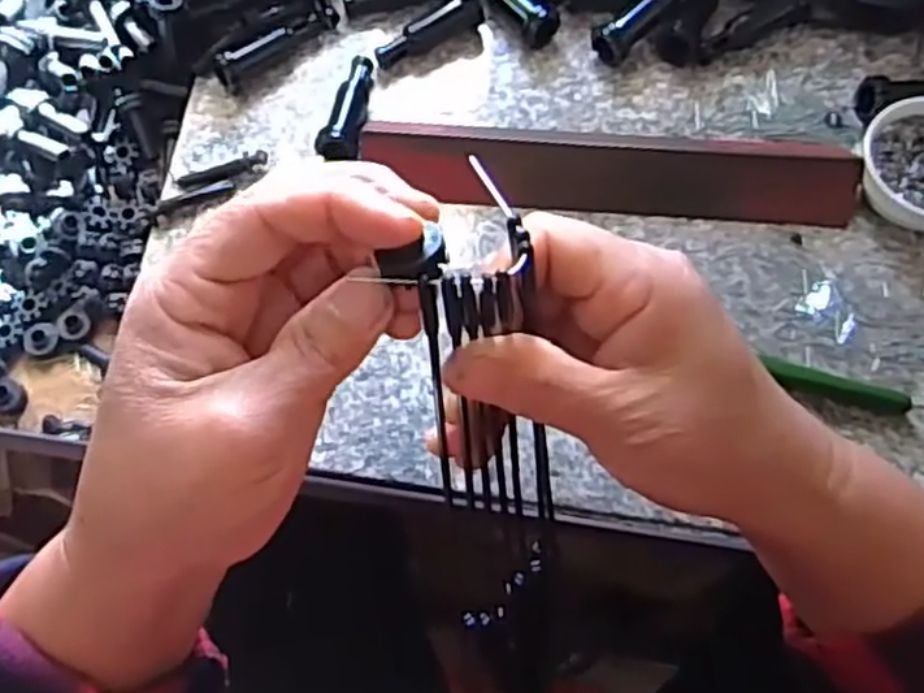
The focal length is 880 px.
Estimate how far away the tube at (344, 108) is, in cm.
49.5
